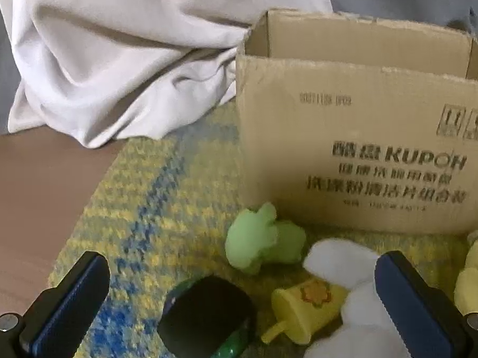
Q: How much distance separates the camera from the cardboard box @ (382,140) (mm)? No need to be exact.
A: Looks like 204 mm.
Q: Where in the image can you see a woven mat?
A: (151,203)
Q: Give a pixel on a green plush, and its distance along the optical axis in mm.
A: (261,244), 231 mm
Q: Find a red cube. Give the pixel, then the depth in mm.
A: I can't see the red cube here.
